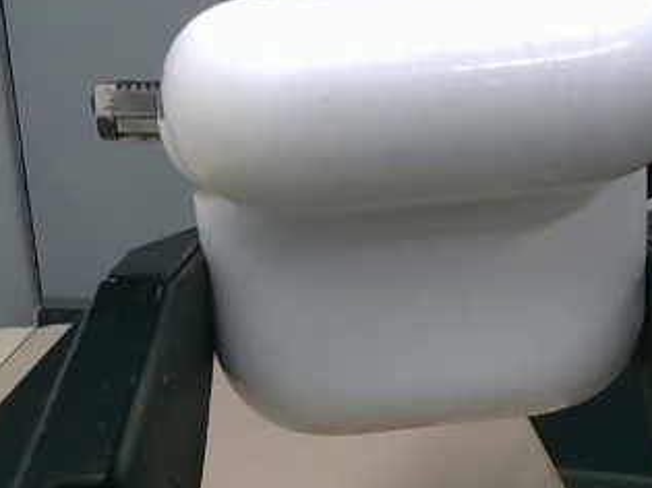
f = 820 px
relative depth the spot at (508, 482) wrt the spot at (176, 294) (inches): 13.5
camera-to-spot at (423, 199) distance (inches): 3.2
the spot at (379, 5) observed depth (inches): 3.0
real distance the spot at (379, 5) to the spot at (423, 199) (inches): 0.8
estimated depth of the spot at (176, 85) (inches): 3.0
